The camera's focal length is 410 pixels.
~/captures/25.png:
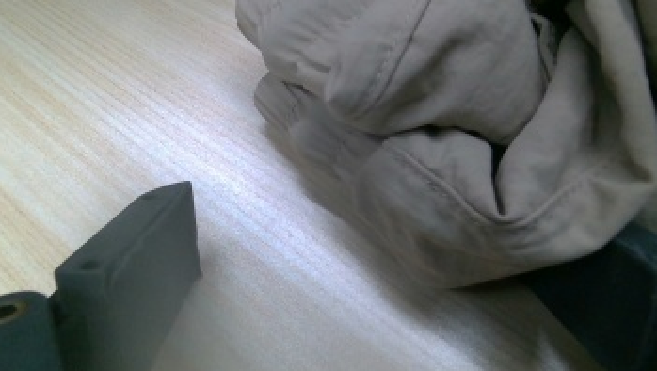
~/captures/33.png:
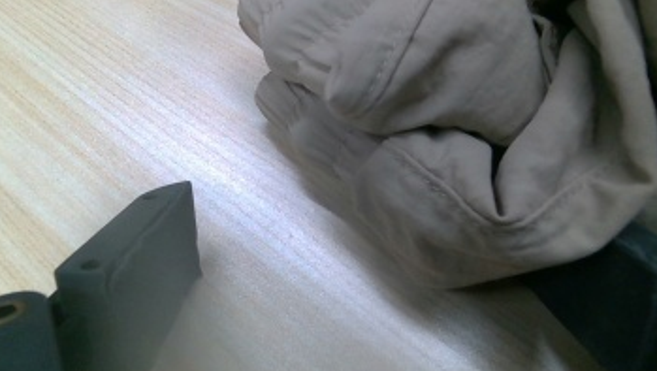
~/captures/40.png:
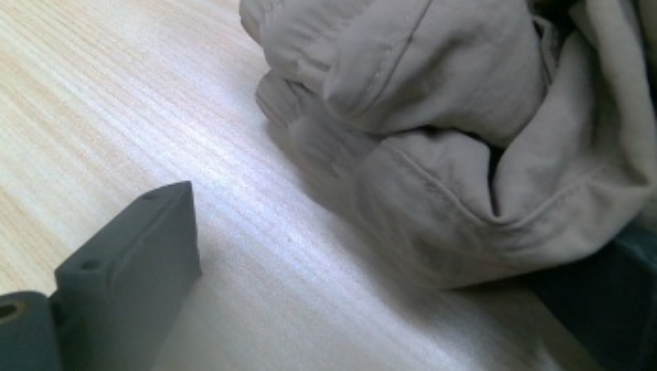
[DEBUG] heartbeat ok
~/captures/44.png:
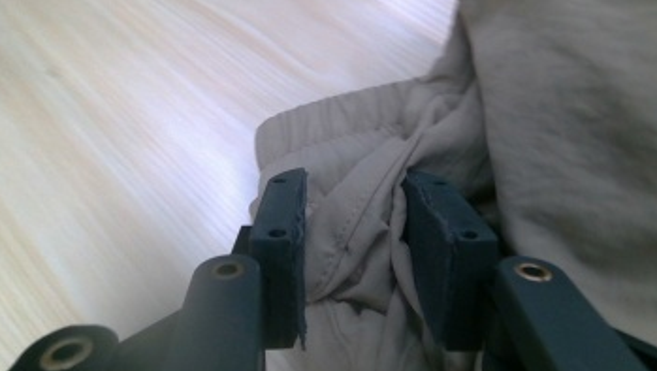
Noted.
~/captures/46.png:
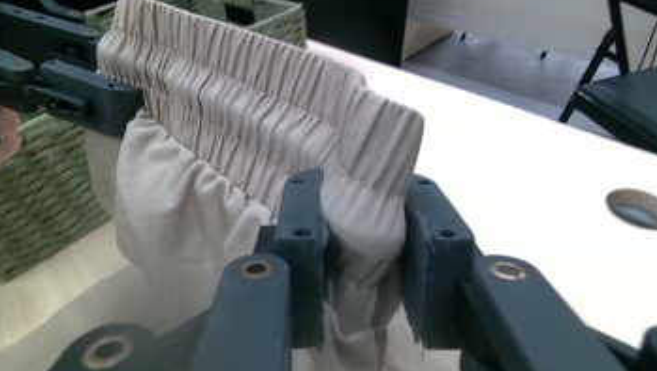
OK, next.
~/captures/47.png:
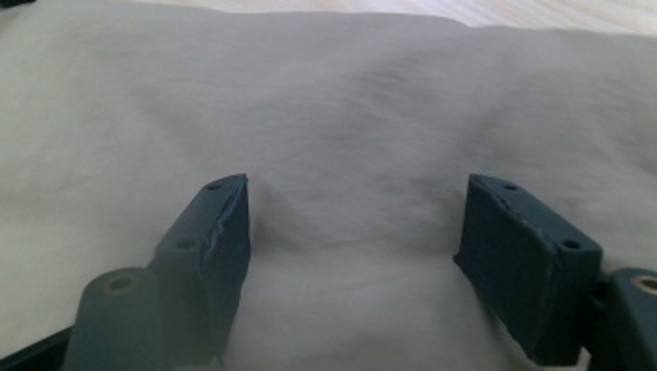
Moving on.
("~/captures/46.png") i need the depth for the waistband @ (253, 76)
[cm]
about 13.4 cm
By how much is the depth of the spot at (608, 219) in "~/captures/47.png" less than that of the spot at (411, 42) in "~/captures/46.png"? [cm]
189.5 cm
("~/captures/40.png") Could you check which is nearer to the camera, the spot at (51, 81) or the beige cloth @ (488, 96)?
the beige cloth @ (488, 96)
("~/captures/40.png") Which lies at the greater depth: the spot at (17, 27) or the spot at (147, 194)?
the spot at (17, 27)
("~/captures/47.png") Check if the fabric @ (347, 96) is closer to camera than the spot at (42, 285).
no
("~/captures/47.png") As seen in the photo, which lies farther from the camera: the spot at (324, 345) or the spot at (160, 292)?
the spot at (324, 345)
